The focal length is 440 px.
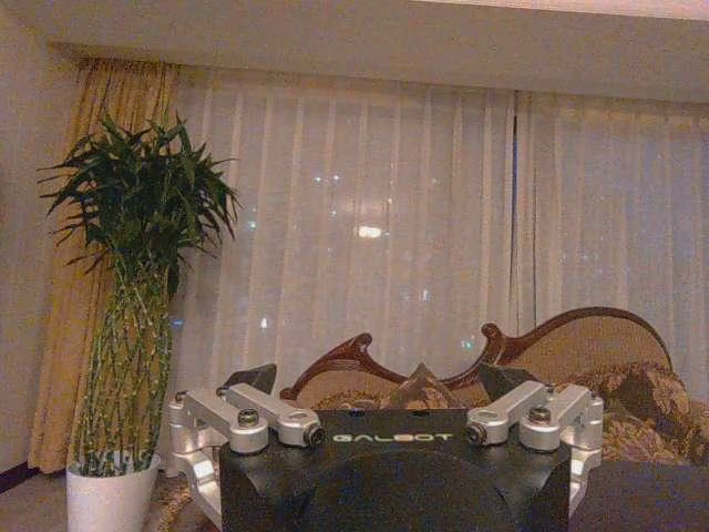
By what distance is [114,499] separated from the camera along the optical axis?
1636mm

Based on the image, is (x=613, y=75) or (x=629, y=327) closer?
(x=629, y=327)

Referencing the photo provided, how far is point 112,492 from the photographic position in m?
1.629

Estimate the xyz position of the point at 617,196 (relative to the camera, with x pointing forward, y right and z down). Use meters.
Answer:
(2.694, 1.622, -0.467)

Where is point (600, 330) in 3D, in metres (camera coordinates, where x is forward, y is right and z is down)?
(1.931, 1.088, 0.261)

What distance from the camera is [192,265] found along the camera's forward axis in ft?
8.410

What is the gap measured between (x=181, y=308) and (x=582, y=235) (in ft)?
8.035

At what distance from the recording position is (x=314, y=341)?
8.386 feet

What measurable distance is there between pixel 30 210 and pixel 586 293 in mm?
3146

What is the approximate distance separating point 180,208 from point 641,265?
2.626 metres

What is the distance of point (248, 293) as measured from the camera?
2.573m

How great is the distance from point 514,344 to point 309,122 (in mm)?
1741

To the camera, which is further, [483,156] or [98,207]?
[483,156]

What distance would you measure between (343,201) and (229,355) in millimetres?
1126

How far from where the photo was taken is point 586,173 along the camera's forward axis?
2.708 meters

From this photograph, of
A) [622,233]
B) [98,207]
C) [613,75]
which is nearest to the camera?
[98,207]

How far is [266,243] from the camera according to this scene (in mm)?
2601

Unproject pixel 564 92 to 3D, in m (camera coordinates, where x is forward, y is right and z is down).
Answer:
(2.535, 1.216, -1.048)

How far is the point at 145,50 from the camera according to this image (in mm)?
2393

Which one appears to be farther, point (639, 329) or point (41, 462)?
point (41, 462)

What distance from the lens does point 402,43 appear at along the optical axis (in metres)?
2.130

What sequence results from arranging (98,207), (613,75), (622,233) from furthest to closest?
(622,233), (613,75), (98,207)

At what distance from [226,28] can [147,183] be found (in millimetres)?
913
